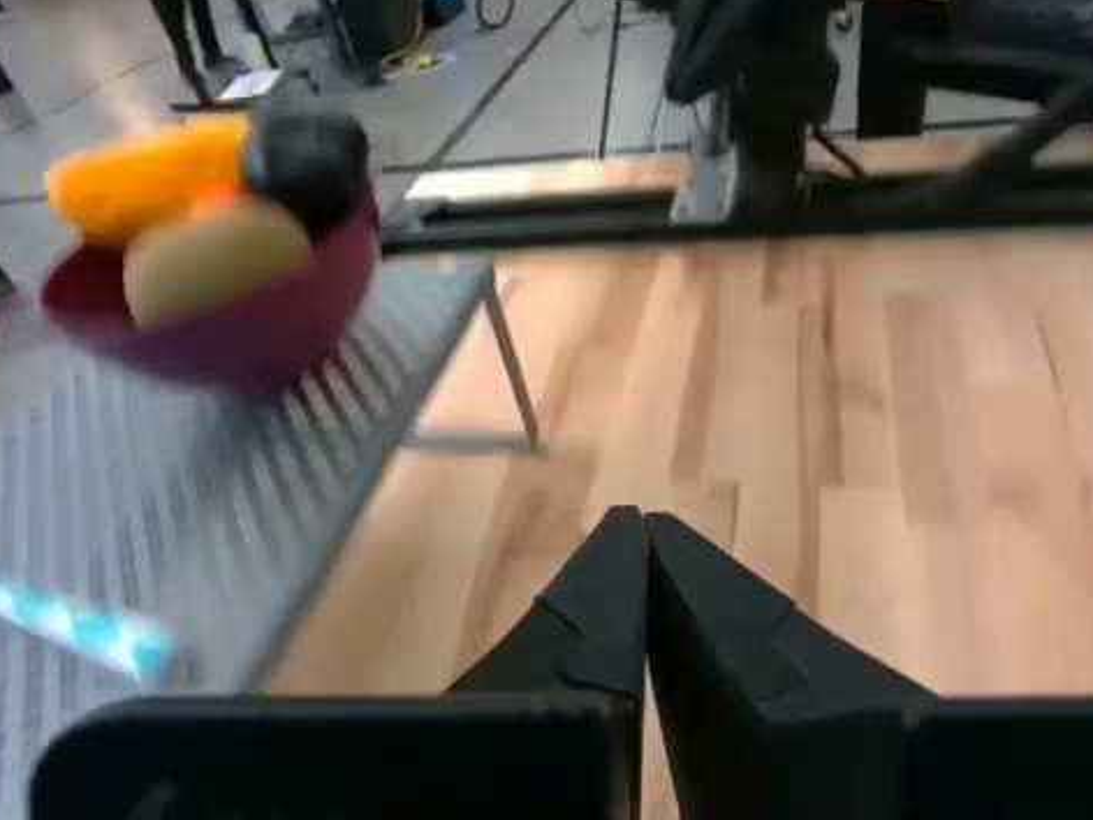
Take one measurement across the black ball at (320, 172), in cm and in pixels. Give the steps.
True span ~ 5.3 cm
Edge pixels: (244, 172), (367, 172)
Span in the image = 367 - 244 = 123 px
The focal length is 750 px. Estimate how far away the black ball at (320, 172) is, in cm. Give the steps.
Depth = focal length * true span / span in the image = 750 * 5.3 / 123 = 32.3 cm
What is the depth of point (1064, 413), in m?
0.430
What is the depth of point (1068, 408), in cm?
43.2
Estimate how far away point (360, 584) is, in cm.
43.2
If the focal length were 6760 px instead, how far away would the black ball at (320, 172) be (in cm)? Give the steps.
Depth = focal length * true span / span in the image = 6760 * 5.3 / 123 = 291.3 cm
